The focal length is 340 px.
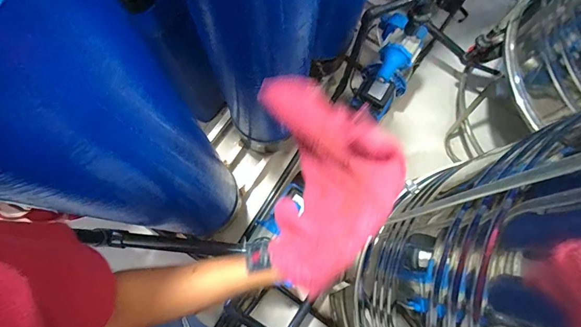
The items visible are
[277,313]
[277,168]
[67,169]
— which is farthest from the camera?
[277,168]

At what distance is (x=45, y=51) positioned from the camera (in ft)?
0.889

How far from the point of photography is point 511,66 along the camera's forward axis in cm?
106.4

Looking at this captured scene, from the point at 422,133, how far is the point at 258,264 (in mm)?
1153

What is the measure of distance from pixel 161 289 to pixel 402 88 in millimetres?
1101

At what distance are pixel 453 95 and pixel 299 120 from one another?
123.9 cm

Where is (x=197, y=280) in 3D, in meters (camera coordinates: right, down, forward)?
(-0.107, 0.134, 0.385)

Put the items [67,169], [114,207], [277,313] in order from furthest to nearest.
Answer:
[277,313] > [114,207] > [67,169]

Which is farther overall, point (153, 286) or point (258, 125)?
point (258, 125)

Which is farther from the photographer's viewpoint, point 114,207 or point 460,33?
point 460,33

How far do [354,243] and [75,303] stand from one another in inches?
11.05

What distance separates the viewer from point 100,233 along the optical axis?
0.709 meters

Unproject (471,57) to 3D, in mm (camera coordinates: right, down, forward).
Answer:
(654, -384, 1216)

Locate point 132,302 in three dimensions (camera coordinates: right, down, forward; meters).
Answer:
(-0.175, 0.154, 0.373)

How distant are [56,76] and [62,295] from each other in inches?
7.86

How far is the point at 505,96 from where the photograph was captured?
138.8cm

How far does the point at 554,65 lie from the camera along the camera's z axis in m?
0.943

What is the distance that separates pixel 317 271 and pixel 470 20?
5.148 ft

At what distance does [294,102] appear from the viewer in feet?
1.396

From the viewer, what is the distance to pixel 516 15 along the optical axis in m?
1.021

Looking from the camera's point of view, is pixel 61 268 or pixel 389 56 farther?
pixel 389 56

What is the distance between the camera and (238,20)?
81.1 cm

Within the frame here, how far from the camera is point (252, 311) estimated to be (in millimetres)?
1240
